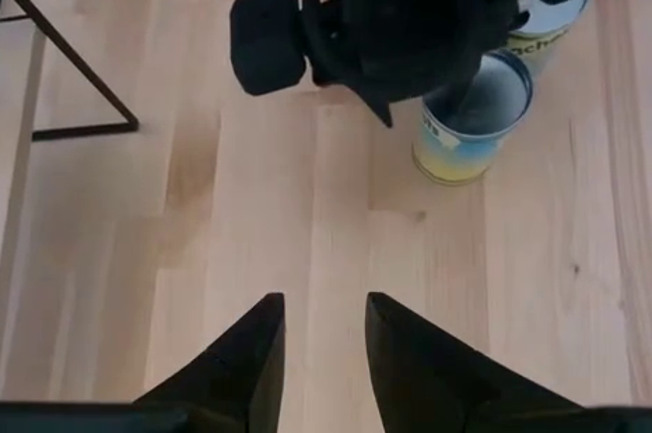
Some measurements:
For a straight-on approach to the can seen at (x=475, y=116), what lateral and vertical repositioning does the gripper need first? Reply in plain English.
Shift it 4.5 in right and 1.0 in up.
How much more forward travel do the fingers need to be level with the can seen at (x=475, y=116)? Reply in plain English.
It's 8.1 in.
